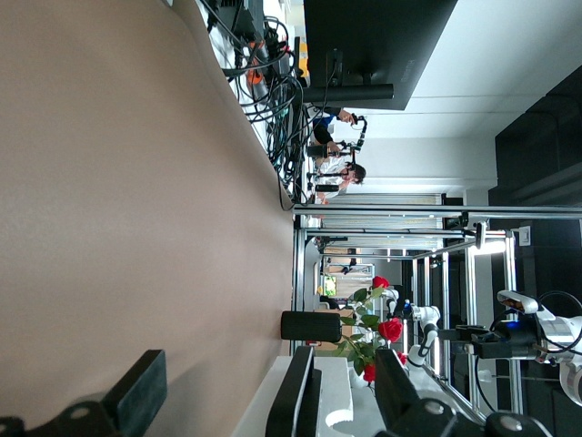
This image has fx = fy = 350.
- lens-to-spot at (501,56) distance: 330.6 cm
- depth to the dark monitor: 84.5 cm
